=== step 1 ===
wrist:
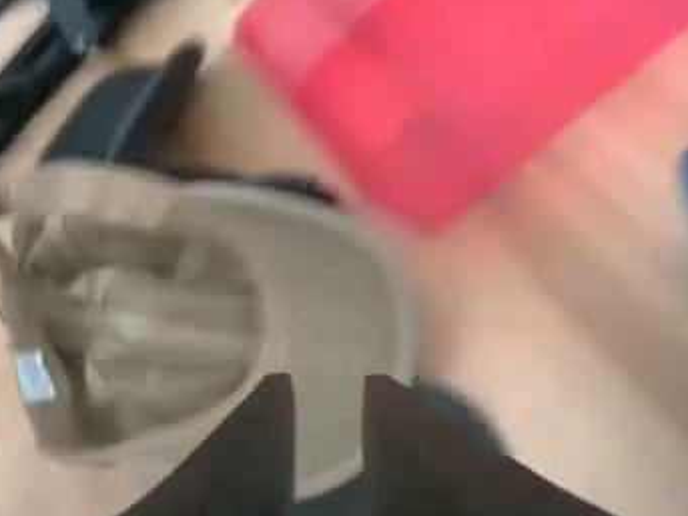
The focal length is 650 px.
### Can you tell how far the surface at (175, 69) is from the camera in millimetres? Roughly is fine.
438 mm.

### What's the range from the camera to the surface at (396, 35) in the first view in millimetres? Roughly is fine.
446 mm.

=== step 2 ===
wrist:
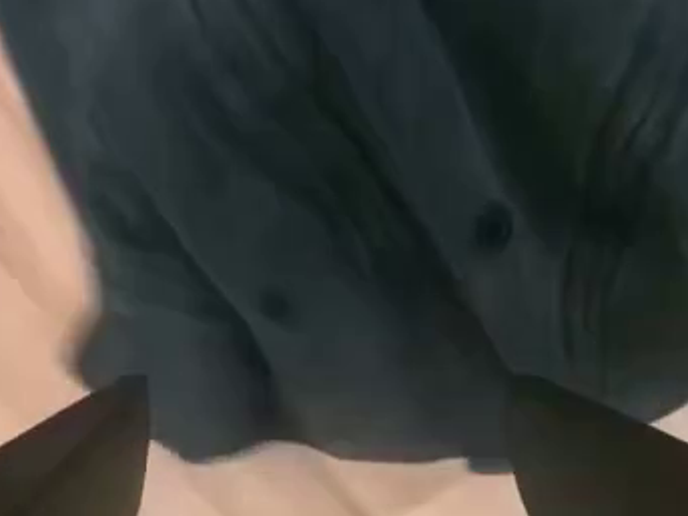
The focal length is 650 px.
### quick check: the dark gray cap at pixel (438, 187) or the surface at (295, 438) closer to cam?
The dark gray cap at pixel (438, 187).

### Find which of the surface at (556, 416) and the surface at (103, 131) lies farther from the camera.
The surface at (103, 131).

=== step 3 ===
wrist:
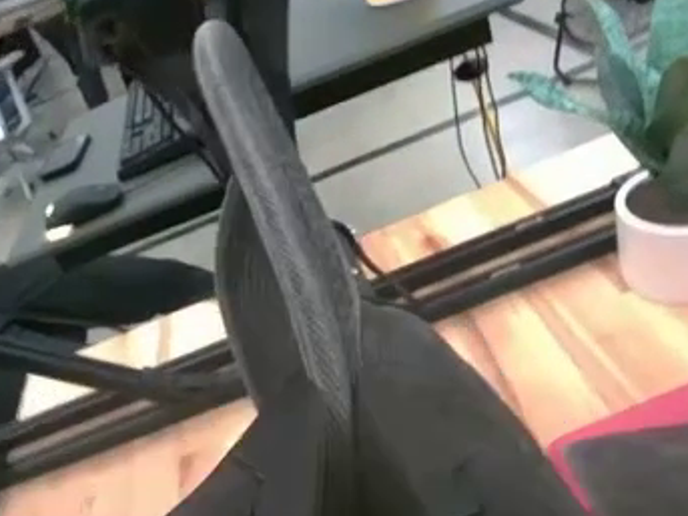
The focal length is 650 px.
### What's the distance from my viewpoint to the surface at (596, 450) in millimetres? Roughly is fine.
384 mm.

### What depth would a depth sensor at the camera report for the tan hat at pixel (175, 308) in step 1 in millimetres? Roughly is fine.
368 mm.

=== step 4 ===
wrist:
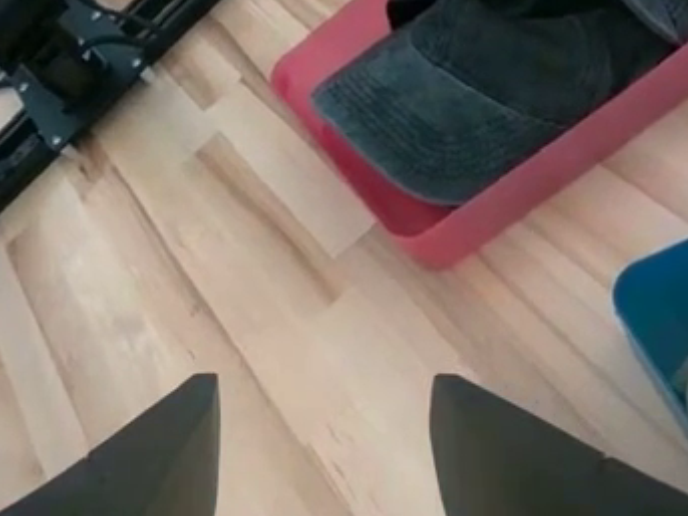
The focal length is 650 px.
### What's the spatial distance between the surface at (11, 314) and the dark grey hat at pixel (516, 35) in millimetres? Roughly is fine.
470 mm.

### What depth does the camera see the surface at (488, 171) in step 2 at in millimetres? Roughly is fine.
164 mm.

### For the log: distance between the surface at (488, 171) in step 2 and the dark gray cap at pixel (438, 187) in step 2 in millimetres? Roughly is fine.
12 mm.

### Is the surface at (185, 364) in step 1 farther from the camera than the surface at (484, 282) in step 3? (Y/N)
N.

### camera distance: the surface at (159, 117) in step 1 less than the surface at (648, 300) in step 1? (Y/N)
N.

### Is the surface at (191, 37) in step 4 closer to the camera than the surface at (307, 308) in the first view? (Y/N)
N.

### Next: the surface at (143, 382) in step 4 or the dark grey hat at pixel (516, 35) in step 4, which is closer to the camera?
The dark grey hat at pixel (516, 35) in step 4.

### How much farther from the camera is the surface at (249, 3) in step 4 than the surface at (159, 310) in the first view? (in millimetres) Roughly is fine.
243 mm.

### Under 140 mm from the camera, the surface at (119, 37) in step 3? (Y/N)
N.

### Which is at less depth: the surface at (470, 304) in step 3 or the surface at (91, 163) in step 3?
The surface at (470, 304) in step 3.

